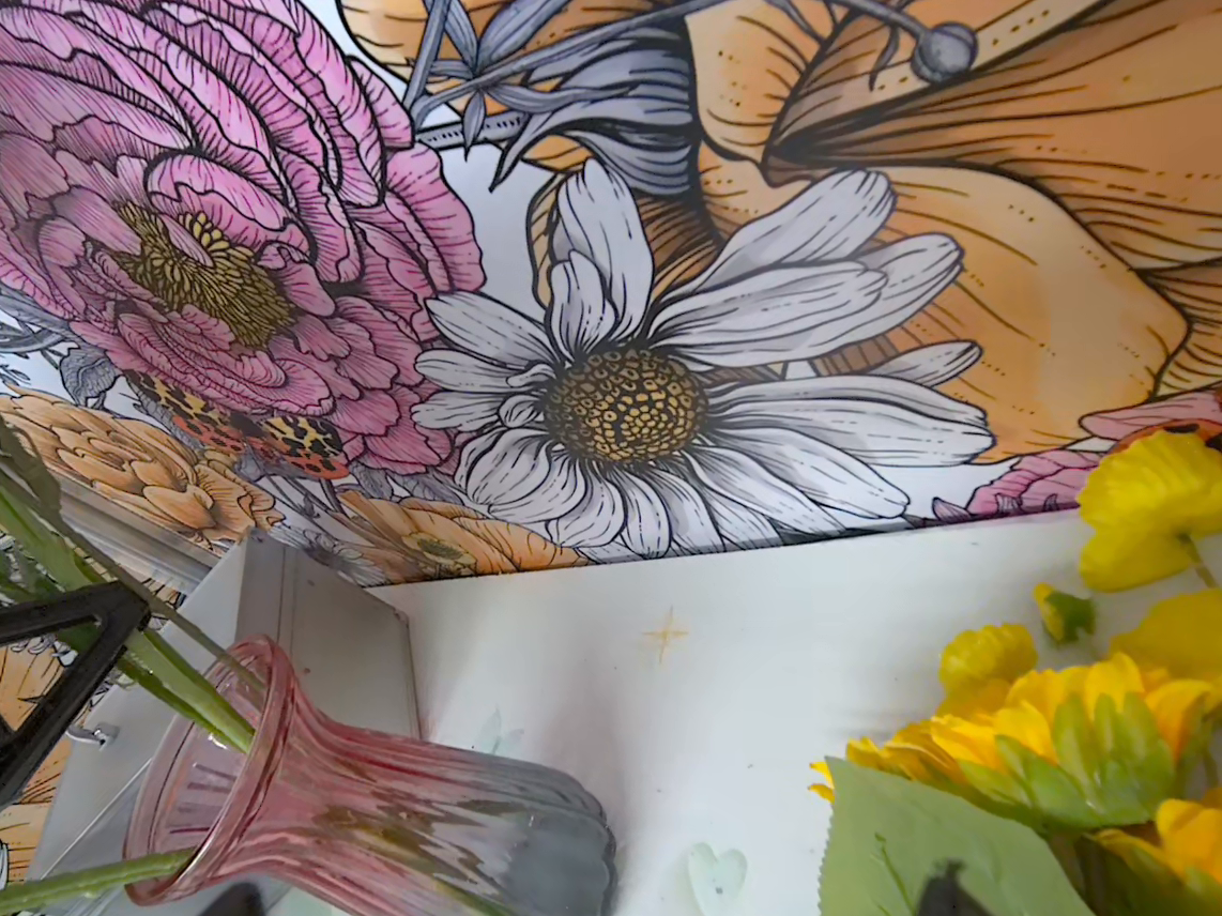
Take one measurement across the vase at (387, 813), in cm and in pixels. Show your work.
Actual size ≈ 22.6 cm
Edge pixels: (154, 760), (614, 866)
Apparent size = √((614 - 154)² + (866 - 760)²) = 472 px
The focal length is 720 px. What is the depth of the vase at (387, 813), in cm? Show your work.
Depth = focal length · actual size / apparent size = 720 · 22.6 / 472 = 34.5 cm
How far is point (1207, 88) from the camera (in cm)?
18.6
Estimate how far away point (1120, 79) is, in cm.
19.0
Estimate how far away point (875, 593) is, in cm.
37.1
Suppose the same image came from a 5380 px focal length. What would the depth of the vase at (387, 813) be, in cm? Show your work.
Depth = focal length · actual size / apparent size = 5380 · 22.6 / 472 = 257.6 cm
